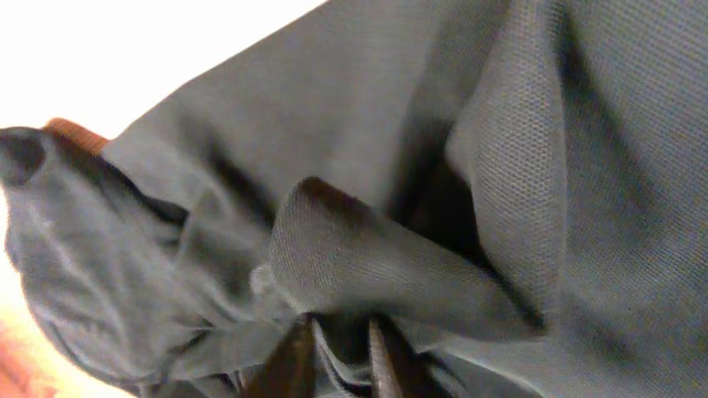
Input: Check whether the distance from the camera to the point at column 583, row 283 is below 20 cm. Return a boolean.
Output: True
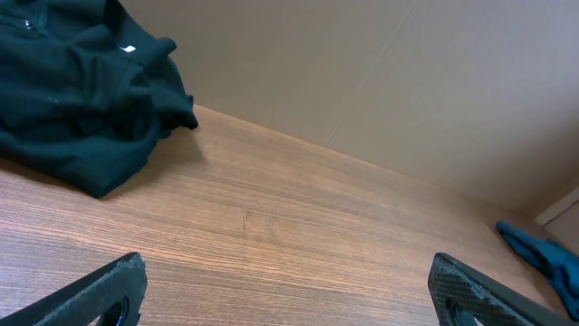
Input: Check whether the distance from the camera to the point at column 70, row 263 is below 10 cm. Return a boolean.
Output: False
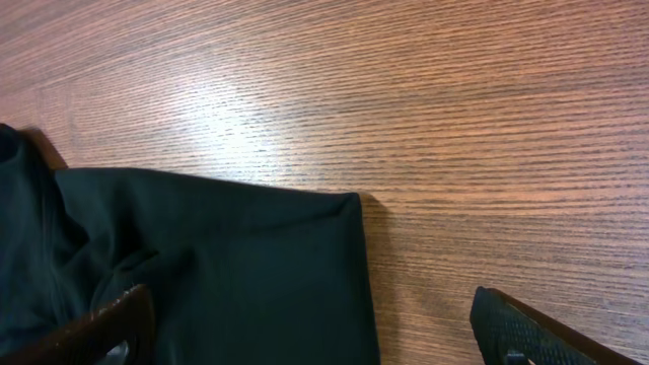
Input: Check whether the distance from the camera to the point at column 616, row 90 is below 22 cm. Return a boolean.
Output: True
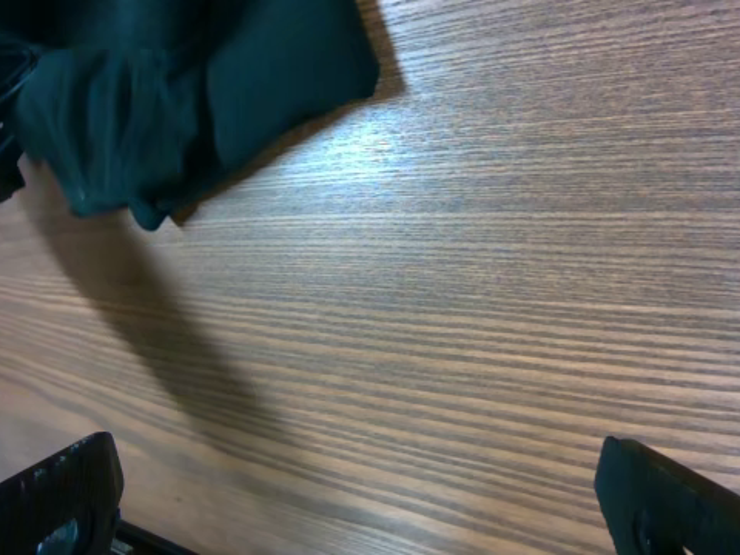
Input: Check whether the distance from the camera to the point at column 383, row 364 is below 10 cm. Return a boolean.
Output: False
